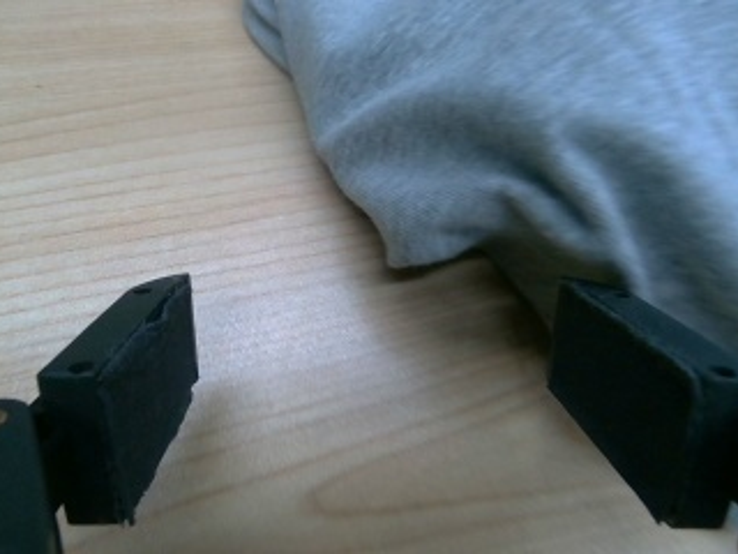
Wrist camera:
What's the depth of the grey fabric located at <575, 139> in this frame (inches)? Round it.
4 in
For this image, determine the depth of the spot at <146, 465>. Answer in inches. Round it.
3 in
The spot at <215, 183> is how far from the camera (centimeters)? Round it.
14 cm
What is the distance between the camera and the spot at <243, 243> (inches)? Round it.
5 in
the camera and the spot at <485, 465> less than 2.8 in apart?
no
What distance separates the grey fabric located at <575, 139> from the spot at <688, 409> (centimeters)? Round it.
5 cm
